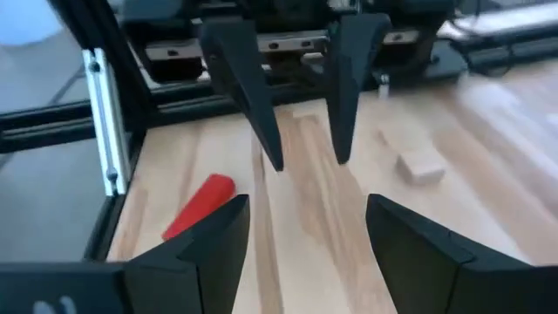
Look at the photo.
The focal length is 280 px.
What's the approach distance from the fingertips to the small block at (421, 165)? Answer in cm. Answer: 14.2 cm
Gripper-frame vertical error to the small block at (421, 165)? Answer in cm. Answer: down 4.0 cm
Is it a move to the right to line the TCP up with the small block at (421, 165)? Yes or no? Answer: yes
